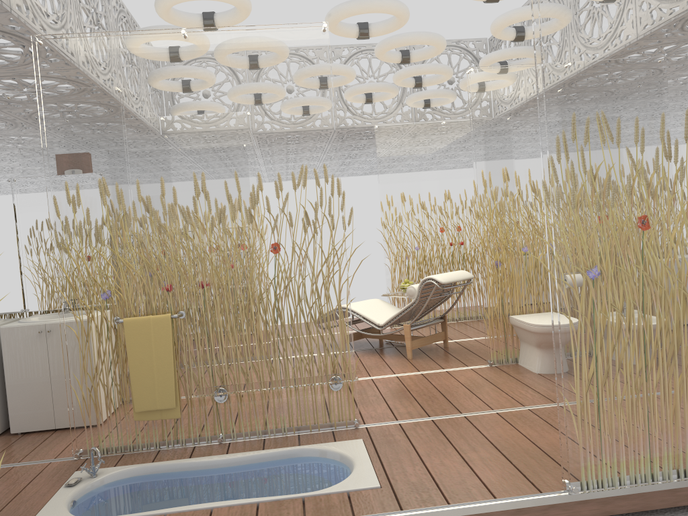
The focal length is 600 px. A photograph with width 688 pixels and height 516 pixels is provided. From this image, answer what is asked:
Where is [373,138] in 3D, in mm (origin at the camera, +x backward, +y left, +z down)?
(-9898, -497, -1992)

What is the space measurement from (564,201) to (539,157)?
2739 mm

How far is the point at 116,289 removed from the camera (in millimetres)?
3683

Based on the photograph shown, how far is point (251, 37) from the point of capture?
371 cm

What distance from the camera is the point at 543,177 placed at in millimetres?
2714

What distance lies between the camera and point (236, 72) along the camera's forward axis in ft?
12.2

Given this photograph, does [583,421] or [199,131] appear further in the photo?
[199,131]

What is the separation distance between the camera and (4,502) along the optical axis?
124 inches

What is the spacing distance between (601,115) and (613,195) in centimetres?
36

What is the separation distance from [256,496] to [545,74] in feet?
8.12

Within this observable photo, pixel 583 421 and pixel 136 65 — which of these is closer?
pixel 583 421

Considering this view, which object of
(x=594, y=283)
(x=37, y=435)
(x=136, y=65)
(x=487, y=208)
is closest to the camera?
(x=594, y=283)

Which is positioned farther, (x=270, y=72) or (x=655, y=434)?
(x=270, y=72)

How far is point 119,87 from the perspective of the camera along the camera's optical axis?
12.0ft

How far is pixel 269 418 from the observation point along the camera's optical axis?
3.80 m

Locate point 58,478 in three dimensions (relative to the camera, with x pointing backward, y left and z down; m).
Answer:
(-3.43, 1.64, 1.26)

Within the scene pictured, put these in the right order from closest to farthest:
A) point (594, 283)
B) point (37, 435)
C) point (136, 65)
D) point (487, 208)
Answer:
1. point (594, 283)
2. point (136, 65)
3. point (37, 435)
4. point (487, 208)

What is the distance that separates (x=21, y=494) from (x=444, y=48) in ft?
16.6

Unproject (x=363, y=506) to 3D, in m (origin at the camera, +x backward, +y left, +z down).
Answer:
(-2.77, -0.09, 1.15)

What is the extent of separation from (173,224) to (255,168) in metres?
0.62

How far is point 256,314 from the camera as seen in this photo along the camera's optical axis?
3774 millimetres

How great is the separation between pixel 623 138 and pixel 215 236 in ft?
7.71

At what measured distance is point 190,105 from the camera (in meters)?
3.69
